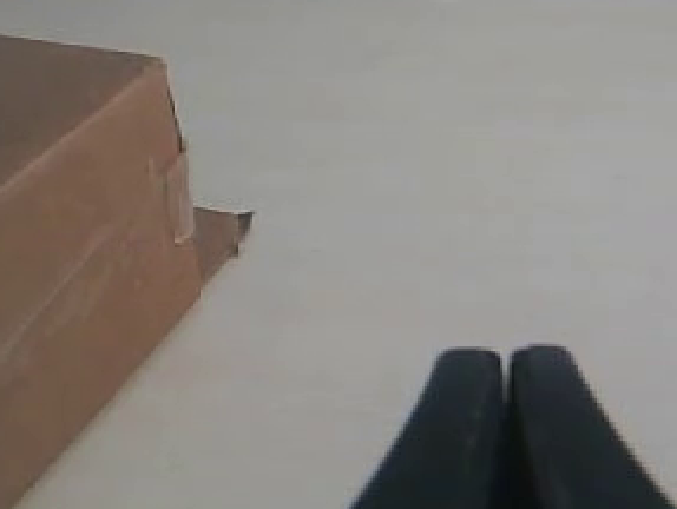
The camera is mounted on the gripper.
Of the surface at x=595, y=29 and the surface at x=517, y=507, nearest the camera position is the surface at x=517, y=507.
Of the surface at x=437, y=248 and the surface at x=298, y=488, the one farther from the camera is the surface at x=437, y=248.
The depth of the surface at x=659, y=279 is 44 centimeters.
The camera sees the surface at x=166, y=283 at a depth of 44 centimeters.
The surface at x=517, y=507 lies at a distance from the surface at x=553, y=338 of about 33 centimeters.
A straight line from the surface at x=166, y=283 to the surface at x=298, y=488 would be 10 centimeters long.
